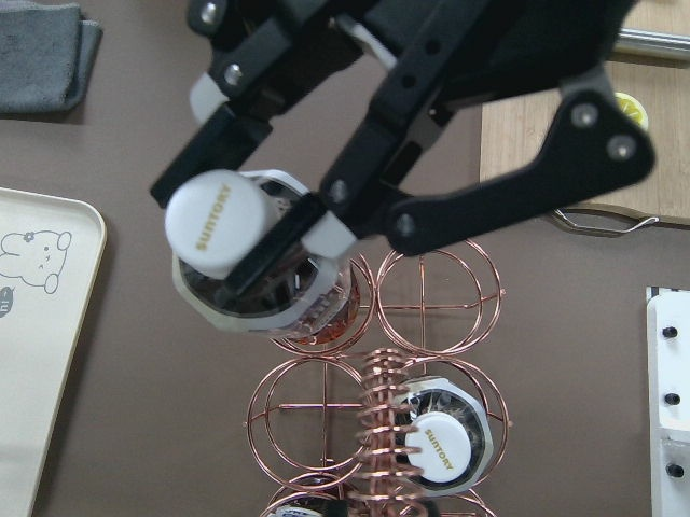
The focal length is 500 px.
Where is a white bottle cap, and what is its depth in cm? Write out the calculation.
Pixel: (219, 214)
Edge pixels: (178, 257), (251, 180)
Size in pixels = sqrt((251 - 178)^2 + (257 - 180)^2) = 106 px
Physical size: about 3.6 cm
Distance from the camera = focal length * physical size / size in pixels = 500 * 3.6 / 106 = 17.0 cm
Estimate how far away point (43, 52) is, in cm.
50.5
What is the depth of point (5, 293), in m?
0.458
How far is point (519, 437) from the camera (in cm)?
45.0
